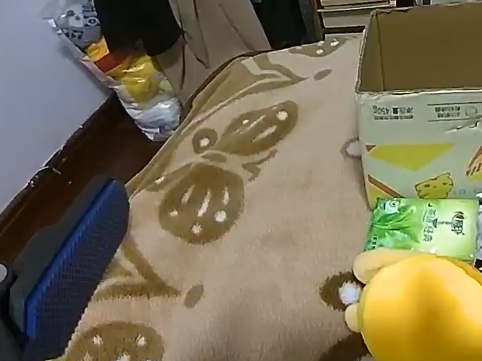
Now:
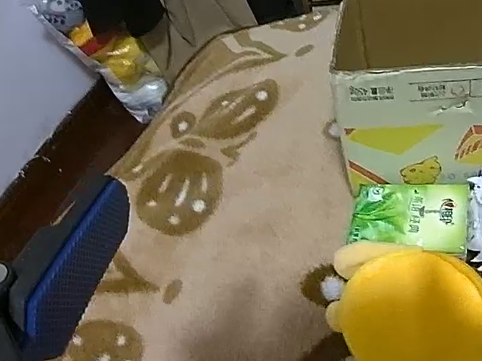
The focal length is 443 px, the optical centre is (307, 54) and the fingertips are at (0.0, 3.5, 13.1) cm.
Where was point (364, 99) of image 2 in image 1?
[386, 117]
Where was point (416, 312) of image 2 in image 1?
[427, 311]
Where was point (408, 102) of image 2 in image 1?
[426, 122]
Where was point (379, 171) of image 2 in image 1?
[396, 186]
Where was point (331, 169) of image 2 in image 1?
[349, 184]
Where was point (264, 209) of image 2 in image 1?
[284, 220]
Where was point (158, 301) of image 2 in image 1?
[179, 304]
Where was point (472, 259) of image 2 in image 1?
[480, 267]
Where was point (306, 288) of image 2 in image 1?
[325, 293]
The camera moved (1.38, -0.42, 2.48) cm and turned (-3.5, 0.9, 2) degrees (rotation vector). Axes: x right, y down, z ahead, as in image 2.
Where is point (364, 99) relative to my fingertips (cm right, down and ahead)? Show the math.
Same point in image 1: (386, 117)
Lens distortion: too large to triangulate
Depth ≈ 26.1 cm
Right of the camera = (x - centre x) × depth / focal length = (364 - 307) × 26.1 / 443 = 3.4 cm
Down from the camera = (y - centre y) × depth / focal length = (99 - 54) × 26.1 / 443 = 2.7 cm
From the fingertips = (right, down, depth) - fingertips = (3.4, 2.7, 26.1) - (0.0, 3.5, 13.1) = (3.4, -0.8, 13.0) cm
Is that point where the fingertips would close? no
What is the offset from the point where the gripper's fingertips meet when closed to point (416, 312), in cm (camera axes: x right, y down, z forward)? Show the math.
Same point in image 1: (427, 311)
Lens distortion: too large to triangulate
Depth ≈ 18.9 cm
Right of the camera ≈ 5.5 cm
Down from the camera ≈ 12.9 cm
From the fingertips = (right, down, depth) - fingertips = (5.5, 12.9, 18.9) - (0.0, 3.5, 13.1) = (5.5, 9.4, 5.8) cm
Is that point where the fingertips would close? no
